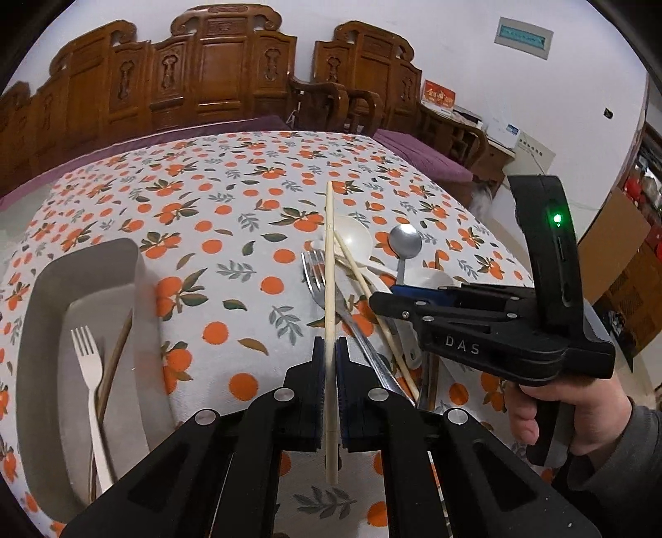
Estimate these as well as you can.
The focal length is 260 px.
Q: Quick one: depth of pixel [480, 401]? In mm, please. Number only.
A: 182
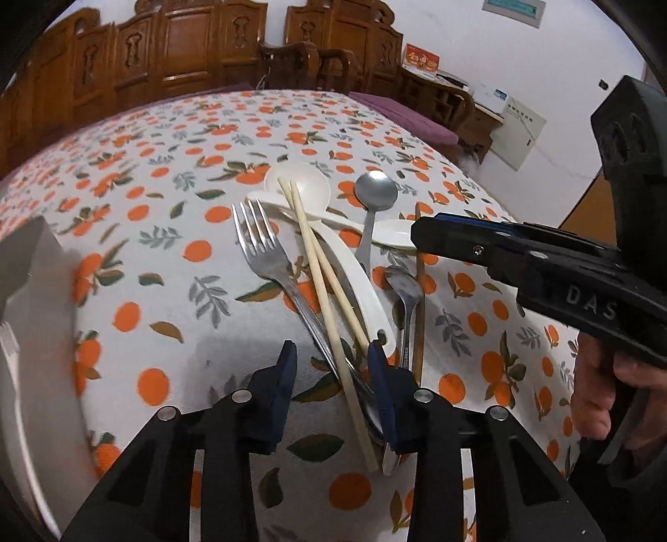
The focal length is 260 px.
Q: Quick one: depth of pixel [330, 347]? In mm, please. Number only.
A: 139
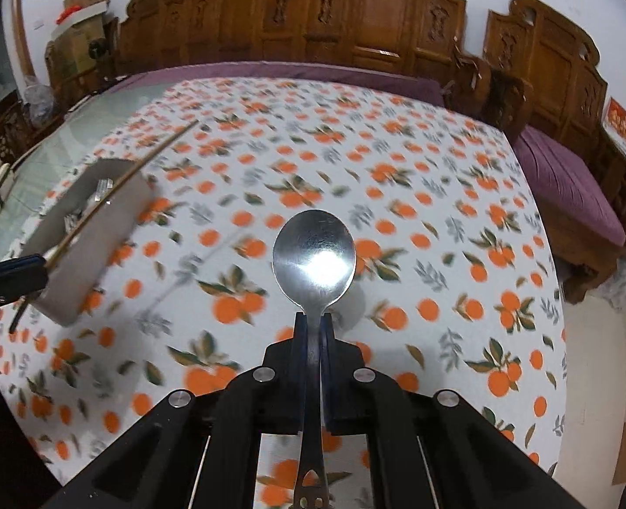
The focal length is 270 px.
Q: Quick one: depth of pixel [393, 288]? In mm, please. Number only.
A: 232
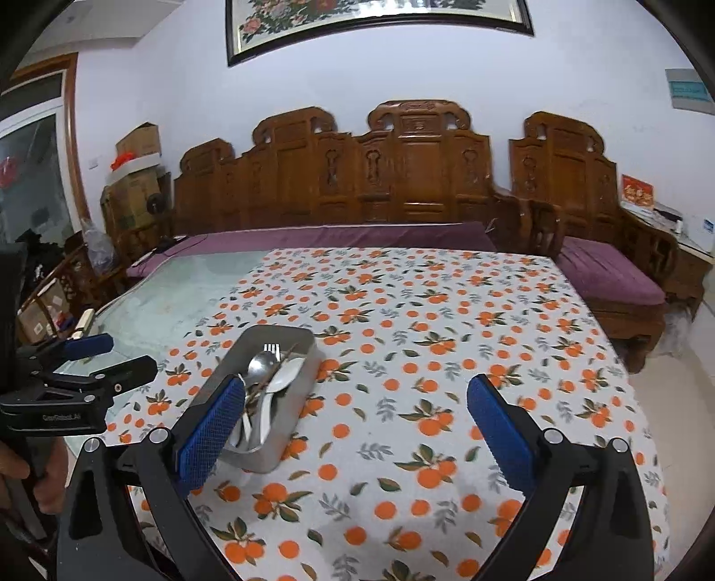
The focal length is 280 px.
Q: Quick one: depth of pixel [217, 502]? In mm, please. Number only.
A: 219
